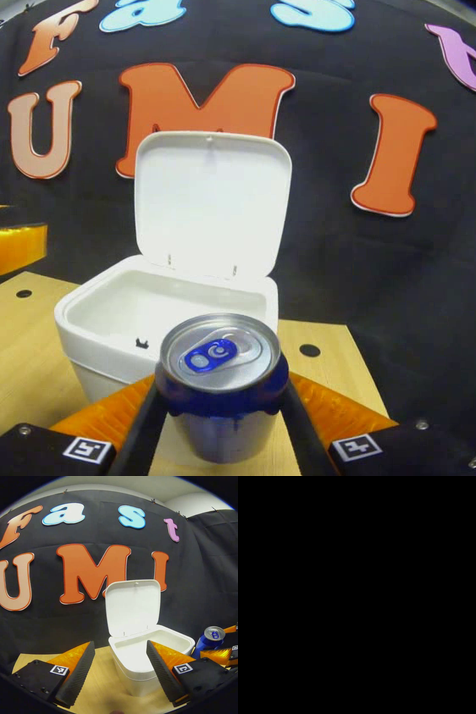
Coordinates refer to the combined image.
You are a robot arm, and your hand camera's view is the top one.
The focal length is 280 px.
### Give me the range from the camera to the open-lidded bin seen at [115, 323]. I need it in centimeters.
30.8 centimeters.

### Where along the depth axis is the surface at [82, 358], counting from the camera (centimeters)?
17.5 centimeters.

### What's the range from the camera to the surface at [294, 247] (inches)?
22.9 inches.

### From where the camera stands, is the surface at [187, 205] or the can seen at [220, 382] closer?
The can seen at [220, 382].

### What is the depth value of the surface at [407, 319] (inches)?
23.1 inches.

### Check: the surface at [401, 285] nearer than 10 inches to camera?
No.

